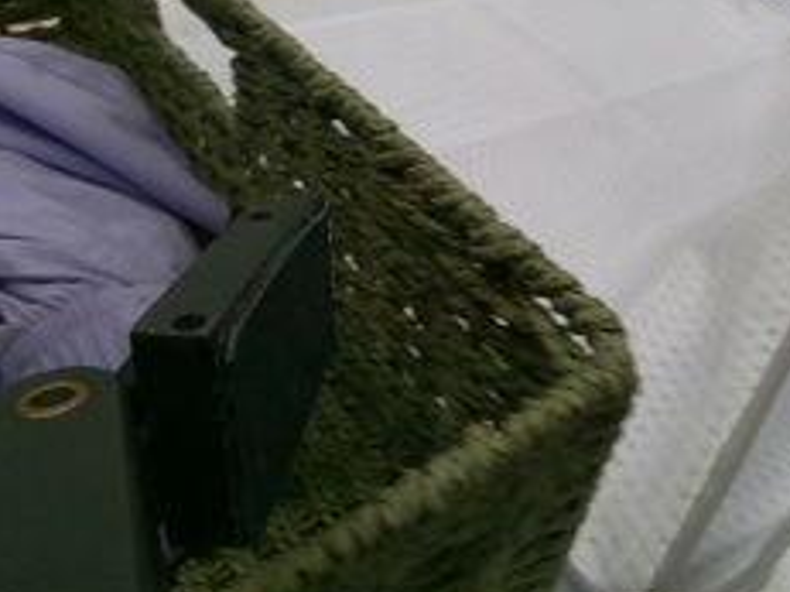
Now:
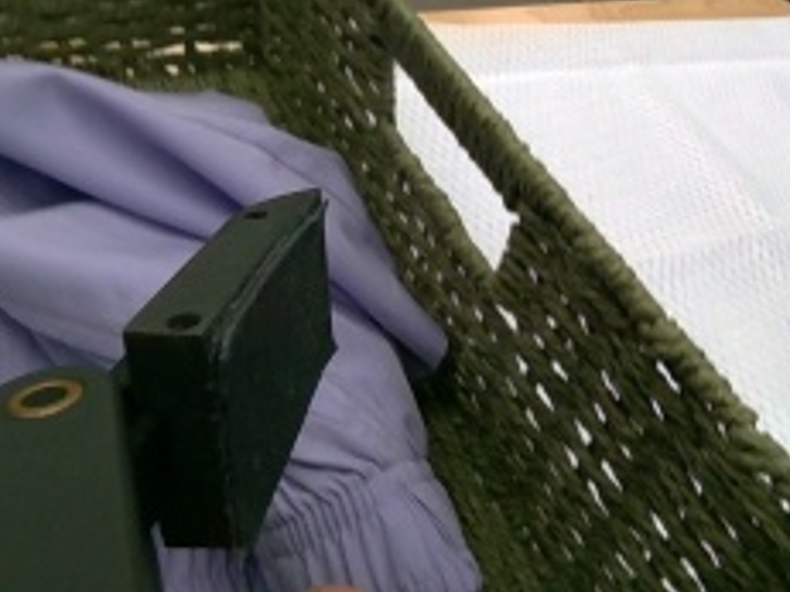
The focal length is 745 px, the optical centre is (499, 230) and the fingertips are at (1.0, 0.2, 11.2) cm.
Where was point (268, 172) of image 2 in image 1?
[28, 77]
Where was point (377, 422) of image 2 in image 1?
[126, 254]
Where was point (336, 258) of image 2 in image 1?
[110, 147]
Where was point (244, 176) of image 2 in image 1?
[2, 81]
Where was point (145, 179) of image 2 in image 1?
out of view
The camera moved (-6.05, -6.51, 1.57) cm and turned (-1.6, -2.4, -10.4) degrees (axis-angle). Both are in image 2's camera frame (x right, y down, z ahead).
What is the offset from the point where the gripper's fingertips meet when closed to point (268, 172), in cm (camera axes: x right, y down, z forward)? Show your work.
Match in image 1: (28, 77)
Lens distortion: small
With the camera's turn undone = (28, 77) rotated by (1.6, 2.4, 10.4) degrees = (103, -19)
Shift in y = -19 - 172 = -191 px
Pixels from centre = -19 - 230 = -249 px
Depth = (focal length · move down - pixels from centre · move ahead) / shift = (745 · (-6.51) - (-249) · 1.57) / (-191) = (-4849.95 - (-390.93)) / (-191) = -4459.02 / (-191) = 23.3 cm
Right of the camera = (x - centre x) · depth / focal length = (268 - 499) · 23.3 / 745 = -7.2 cm
Down from the camera = (y - centre y) · depth / focal length = (172 - 230) · 23.3 / 745 = -1.8 cm
Offset = (right, down, depth) - fingertips = (-7.2, -1.8, 23.3) - (1.0, 0.2, 11.2) = (-8.2, -2.0, 12.1) cm
Between the fingers? no
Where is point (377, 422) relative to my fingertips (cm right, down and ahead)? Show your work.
Match in image 1: (126, 254)
Lens distortion: small
With the camera's turn undone = (126, 254) rotated by (1.6, 2.4, 10.4) degrees = (167, 169)
Shift in y = 169 - 422 = -253 px
Pixels from centre = 169 - 230 = -61 px
Depth = (focal length · move down - pixels from centre · move ahead) / shift = (745 · (-6.51) - (-61) · 1.57) / (-253) = (-4849.95 - (-95.77)) / (-253) = -4754.18 / (-253) = 18.8 cm
Right of the camera = (x - centre x) · depth / focal length = (377 - 499) · 18.8 / 745 = -3.1 cm
Down from the camera = (y - centre y) · depth / focal length = (422 - 230) · 18.8 / 745 = 4.8 cm
Offset = (right, down, depth) - fingertips = (-3.1, 4.8, 18.8) - (1.0, 0.2, 11.2) = (-4.1, 4.6, 7.6) cm
Between the fingers? no
